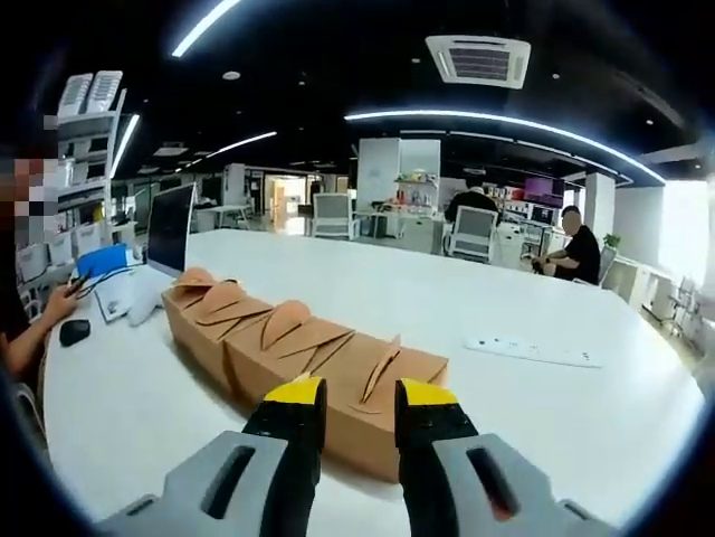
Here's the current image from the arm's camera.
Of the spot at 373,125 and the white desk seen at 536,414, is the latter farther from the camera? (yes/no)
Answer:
no
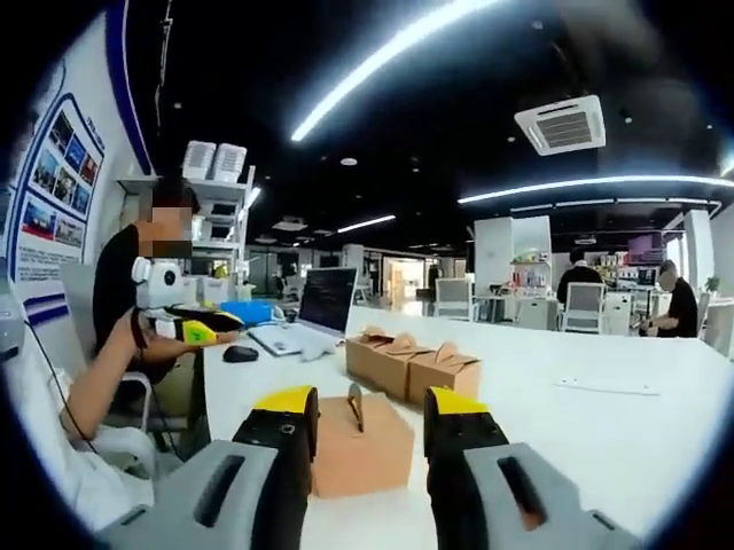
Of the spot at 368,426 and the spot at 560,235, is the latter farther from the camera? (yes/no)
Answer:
yes
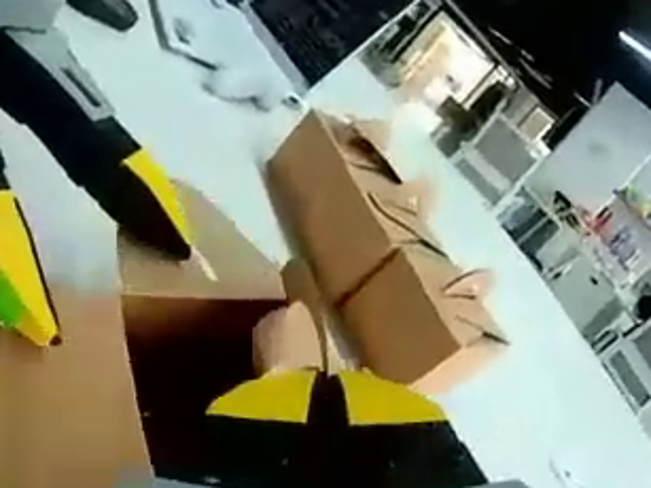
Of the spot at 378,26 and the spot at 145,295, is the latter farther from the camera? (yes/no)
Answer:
no
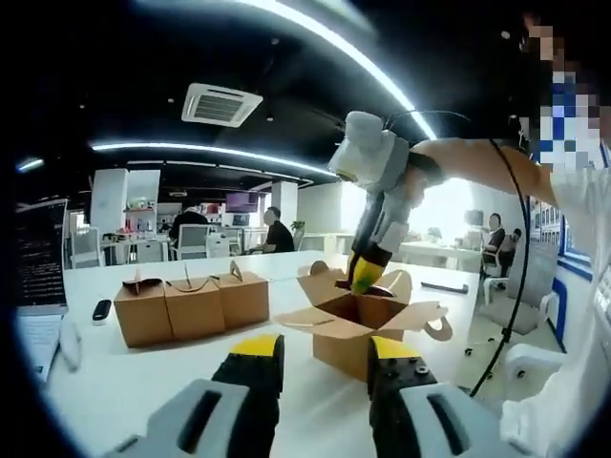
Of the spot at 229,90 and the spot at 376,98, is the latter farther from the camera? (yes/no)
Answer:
yes
